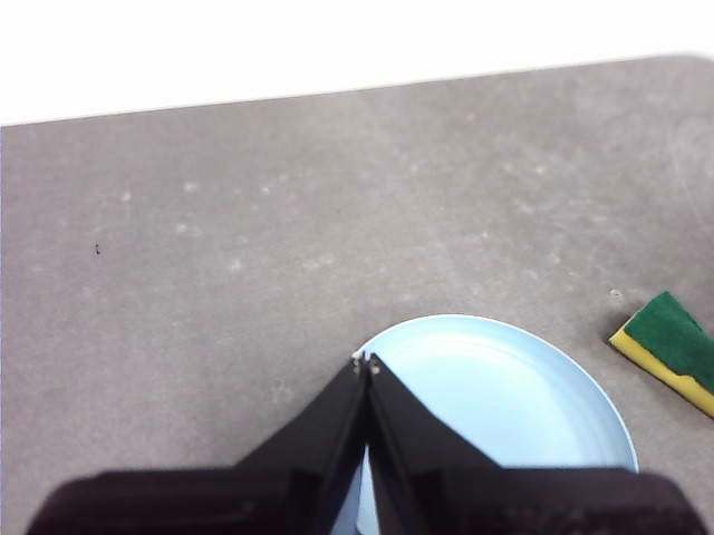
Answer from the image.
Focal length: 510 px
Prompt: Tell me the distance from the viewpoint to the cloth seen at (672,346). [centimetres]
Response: Roughly 40.0 cm.

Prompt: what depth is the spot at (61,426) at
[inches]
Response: Roughly 13.7 in.

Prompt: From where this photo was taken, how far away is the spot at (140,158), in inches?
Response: Roughly 24.0 in.

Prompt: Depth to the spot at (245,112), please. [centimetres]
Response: Roughly 71.8 cm.

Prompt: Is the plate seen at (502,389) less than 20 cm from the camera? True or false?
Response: False.

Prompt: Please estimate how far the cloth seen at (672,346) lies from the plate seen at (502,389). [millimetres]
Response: Roughly 140 mm.

